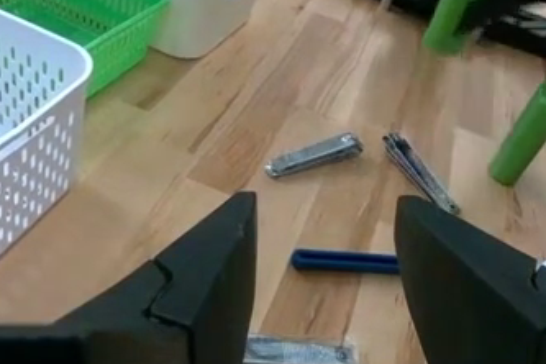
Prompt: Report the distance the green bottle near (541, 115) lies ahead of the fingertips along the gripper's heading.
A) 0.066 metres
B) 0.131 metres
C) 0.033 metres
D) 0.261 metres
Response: D

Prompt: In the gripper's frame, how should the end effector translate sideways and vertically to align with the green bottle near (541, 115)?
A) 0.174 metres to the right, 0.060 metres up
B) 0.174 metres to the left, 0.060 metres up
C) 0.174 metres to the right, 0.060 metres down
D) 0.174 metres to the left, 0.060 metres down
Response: C

